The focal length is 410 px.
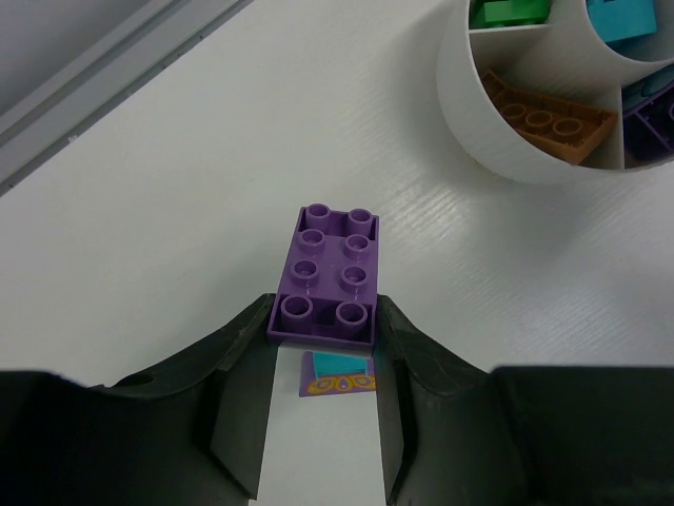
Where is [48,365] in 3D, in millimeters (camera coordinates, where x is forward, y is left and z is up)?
(311, 222, -88)

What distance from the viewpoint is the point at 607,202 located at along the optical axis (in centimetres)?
29.3

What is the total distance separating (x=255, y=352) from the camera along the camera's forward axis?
4.15 inches

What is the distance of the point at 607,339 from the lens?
297mm

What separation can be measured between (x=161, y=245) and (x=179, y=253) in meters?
0.01

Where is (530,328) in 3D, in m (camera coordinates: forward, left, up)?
(0.299, -0.145, -0.056)

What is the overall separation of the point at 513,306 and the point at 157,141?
0.29 m

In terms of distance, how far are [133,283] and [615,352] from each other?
366 mm

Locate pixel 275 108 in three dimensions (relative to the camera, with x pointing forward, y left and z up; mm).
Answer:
(298, 44, 106)

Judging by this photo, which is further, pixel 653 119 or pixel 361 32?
pixel 361 32

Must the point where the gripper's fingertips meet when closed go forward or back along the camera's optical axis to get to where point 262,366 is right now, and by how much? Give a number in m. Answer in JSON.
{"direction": "back", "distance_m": 0.035}

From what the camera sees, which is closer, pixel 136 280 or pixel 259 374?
pixel 259 374

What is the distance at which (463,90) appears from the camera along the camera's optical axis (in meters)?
0.22

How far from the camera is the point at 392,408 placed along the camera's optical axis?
0.273 ft

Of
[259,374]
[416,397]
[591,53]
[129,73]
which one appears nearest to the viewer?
[416,397]

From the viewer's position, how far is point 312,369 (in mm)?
272

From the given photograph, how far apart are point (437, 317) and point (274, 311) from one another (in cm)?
20.5

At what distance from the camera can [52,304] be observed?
1.012 ft

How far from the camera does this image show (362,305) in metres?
0.12

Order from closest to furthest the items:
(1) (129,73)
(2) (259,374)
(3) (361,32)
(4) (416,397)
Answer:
(4) (416,397), (2) (259,374), (3) (361,32), (1) (129,73)

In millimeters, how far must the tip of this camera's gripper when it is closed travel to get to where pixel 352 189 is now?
163

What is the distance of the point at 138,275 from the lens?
306 millimetres

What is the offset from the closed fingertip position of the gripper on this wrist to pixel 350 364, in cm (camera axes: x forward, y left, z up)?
(9.8, -1.5, -5.1)

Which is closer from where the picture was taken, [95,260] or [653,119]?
[653,119]

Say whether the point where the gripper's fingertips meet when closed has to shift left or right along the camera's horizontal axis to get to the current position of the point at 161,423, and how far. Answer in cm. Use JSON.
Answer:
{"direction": "left", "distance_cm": 1.7}

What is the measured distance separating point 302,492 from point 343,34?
0.35 m

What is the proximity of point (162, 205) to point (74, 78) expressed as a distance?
12.9cm
